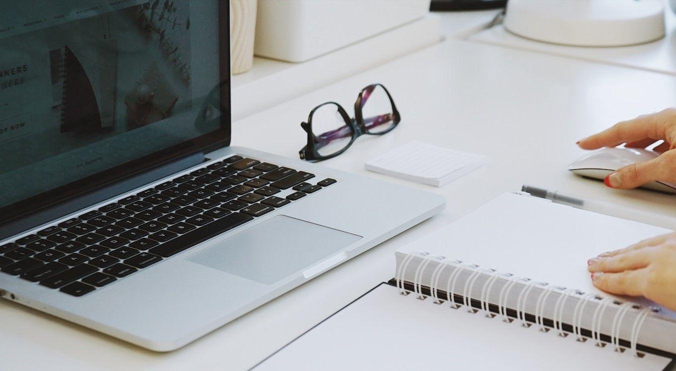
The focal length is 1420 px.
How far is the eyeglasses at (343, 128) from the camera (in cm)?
135.9
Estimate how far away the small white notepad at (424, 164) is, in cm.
129.1
